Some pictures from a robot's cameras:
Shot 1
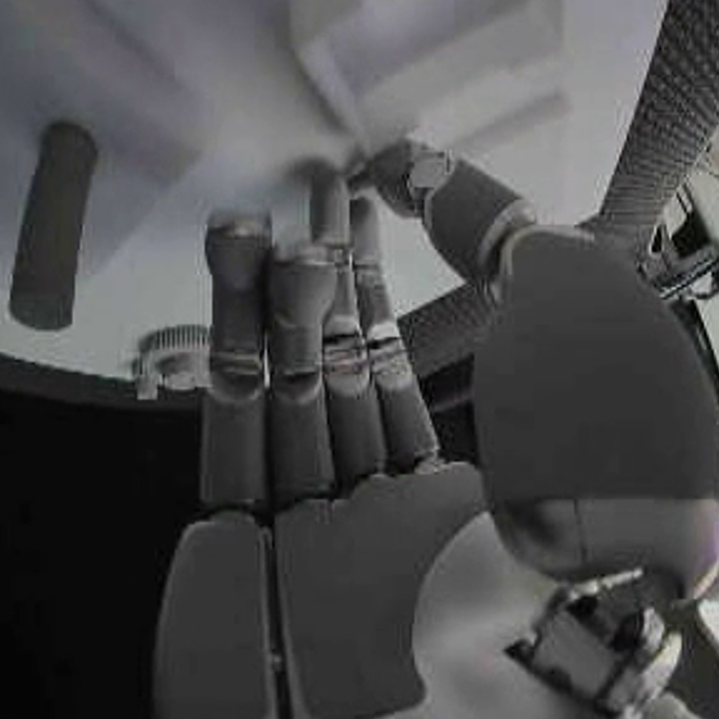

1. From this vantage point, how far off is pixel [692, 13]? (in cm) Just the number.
6.3
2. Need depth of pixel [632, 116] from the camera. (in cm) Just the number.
11.8
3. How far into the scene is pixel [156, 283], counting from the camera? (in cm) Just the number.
16.0
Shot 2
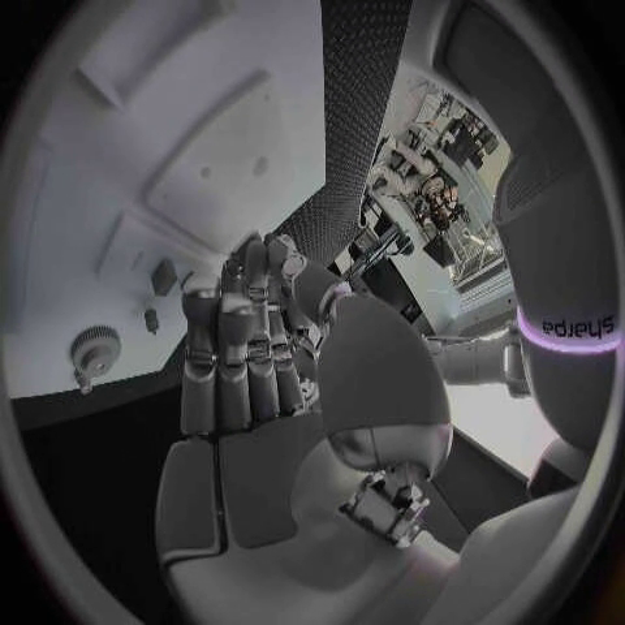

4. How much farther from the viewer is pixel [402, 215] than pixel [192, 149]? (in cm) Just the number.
250.3
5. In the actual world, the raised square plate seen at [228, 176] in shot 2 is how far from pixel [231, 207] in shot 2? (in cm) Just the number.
3.1
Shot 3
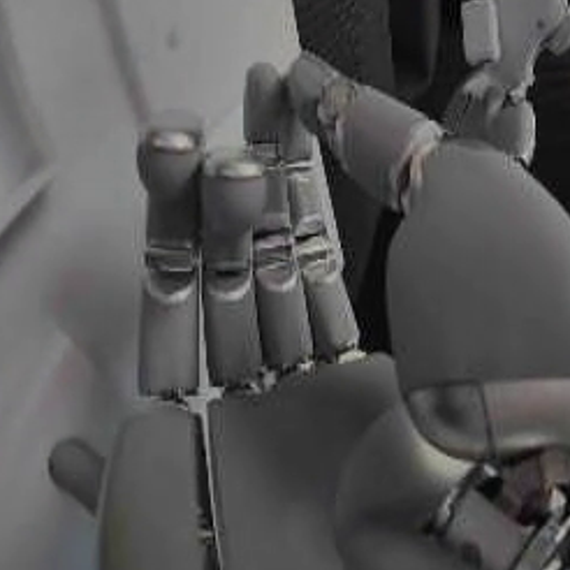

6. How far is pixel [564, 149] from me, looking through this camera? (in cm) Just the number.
76.7
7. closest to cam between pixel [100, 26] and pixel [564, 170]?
pixel [100, 26]
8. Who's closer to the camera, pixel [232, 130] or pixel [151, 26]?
pixel [151, 26]
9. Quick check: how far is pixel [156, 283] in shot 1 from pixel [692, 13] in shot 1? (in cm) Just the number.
28.7
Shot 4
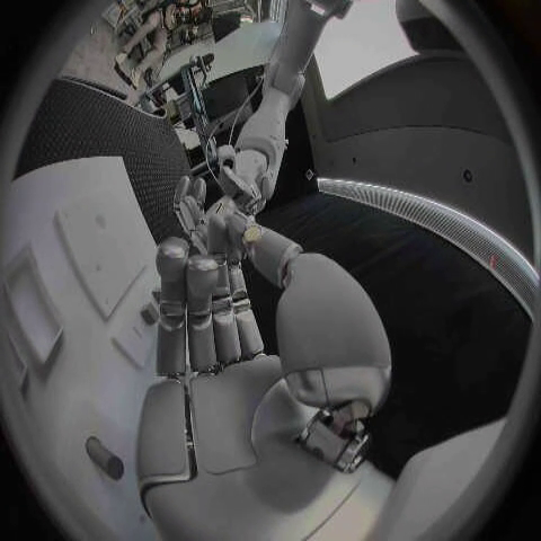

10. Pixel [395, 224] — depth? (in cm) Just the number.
103.6
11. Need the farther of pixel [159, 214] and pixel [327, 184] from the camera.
pixel [327, 184]
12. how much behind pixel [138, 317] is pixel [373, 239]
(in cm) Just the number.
85.3
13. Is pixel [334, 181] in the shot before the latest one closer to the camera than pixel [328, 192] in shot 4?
Yes.
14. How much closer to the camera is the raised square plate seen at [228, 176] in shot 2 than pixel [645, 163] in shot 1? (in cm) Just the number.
5.3
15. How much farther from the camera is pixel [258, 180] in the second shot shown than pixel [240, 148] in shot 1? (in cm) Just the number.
4.4
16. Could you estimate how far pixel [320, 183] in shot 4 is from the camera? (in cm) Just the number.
246.0
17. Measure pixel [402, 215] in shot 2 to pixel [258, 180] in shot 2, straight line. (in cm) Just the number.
321.3
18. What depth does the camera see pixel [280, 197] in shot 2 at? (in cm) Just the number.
19.0
